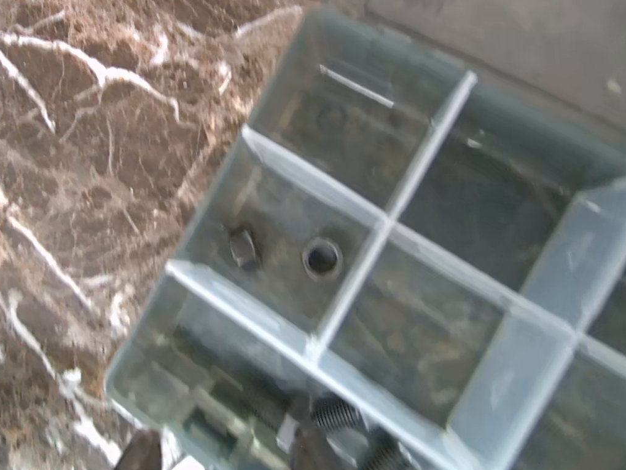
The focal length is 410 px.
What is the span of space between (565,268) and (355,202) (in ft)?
0.306

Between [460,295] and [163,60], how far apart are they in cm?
20.8

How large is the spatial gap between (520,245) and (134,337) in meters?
0.193

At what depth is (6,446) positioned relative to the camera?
22.8cm

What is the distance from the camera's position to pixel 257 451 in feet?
0.745

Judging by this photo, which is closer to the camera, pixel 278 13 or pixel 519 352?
pixel 519 352

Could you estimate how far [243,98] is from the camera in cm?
24.0

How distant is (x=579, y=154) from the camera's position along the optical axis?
0.642ft

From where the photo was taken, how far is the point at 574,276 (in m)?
0.195

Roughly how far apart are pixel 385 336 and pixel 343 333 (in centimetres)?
2.1

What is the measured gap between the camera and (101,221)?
23.6 cm

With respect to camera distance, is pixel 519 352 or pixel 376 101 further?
pixel 376 101

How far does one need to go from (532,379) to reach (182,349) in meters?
0.162

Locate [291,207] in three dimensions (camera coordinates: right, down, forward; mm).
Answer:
(-14, -15, 233)

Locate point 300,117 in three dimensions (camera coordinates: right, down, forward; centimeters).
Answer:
(-0.9, -6.3, 23.7)

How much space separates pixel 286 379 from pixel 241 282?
5.4 cm

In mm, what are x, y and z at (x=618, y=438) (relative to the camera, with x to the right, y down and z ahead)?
(133, 85, 226)

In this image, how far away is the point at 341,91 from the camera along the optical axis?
0.775ft

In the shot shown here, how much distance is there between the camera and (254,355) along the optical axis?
0.752 feet

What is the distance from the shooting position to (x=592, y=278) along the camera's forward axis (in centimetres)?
18.1

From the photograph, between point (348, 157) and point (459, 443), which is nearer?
point (459, 443)
